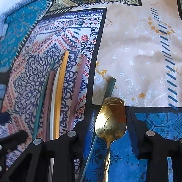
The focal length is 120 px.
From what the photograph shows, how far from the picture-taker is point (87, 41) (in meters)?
0.167

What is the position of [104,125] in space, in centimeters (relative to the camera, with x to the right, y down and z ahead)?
(1.3, 3.5, 11.3)

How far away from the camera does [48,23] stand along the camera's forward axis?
0.214m

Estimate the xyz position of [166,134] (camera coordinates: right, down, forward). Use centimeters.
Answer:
(8.1, 5.1, 10.2)

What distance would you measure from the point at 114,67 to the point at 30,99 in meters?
0.131

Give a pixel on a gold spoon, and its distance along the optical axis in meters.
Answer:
(110,121), 0.112 meters

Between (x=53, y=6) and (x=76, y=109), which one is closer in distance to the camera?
(x=76, y=109)

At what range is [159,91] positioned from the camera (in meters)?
0.119

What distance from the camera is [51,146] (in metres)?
0.075

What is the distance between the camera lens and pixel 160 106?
11.3 centimetres

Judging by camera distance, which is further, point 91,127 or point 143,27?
point 143,27

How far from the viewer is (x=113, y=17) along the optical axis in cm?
17.4

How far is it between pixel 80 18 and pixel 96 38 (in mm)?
69

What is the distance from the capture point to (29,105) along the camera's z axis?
154 mm

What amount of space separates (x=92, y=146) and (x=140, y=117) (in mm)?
62

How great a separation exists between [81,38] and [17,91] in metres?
0.141

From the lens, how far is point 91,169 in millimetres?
110

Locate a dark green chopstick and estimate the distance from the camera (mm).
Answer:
[110, 87], 133 mm

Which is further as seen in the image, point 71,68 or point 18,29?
point 18,29
